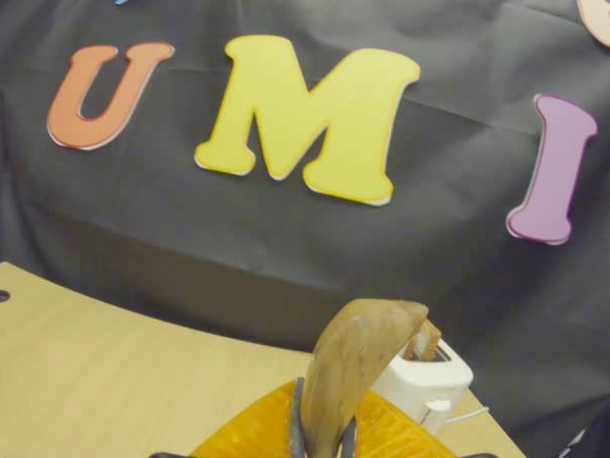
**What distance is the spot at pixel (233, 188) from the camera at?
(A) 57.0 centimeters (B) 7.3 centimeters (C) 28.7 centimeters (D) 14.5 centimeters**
(A) 57.0 centimeters

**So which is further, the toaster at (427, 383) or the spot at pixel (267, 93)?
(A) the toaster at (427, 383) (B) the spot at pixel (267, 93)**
(B) the spot at pixel (267, 93)

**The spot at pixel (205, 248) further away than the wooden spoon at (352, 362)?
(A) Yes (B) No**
(A) Yes

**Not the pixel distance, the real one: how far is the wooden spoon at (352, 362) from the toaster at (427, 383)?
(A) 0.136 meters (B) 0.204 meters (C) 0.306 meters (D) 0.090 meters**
(C) 0.306 meters

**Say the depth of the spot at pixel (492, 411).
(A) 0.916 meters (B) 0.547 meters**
(B) 0.547 meters

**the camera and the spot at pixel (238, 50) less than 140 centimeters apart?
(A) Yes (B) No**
(A) Yes

